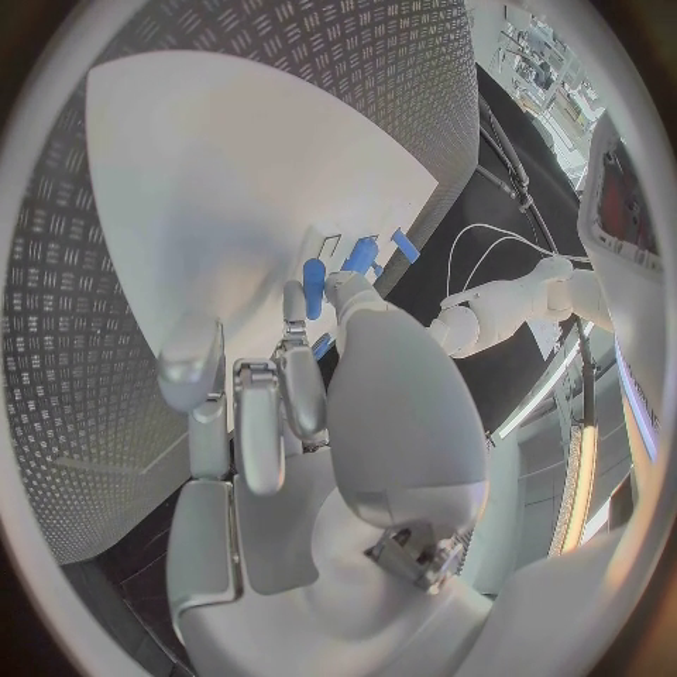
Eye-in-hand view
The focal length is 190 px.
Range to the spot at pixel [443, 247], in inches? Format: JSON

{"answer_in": 25.8}

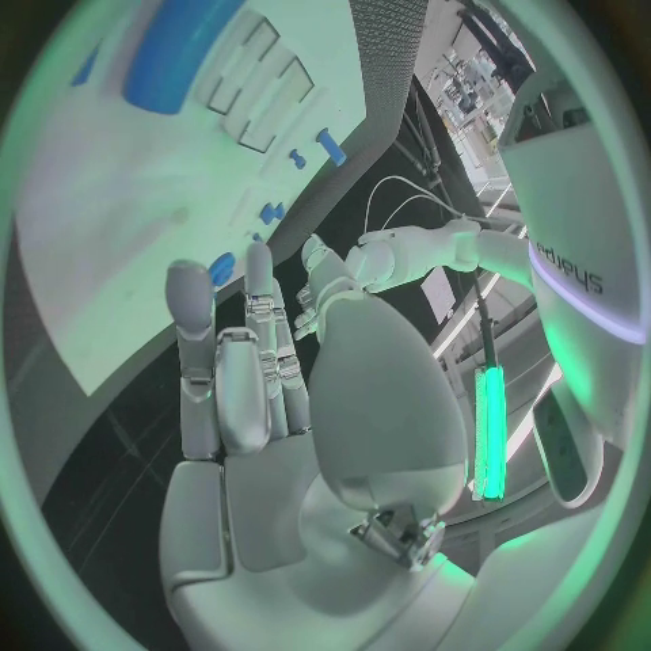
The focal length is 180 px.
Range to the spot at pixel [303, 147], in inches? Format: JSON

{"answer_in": 7.7}

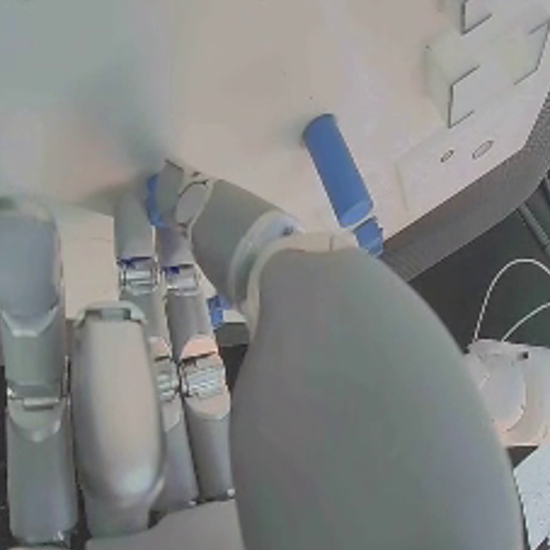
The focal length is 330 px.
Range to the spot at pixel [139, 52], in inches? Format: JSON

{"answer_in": 3.3}

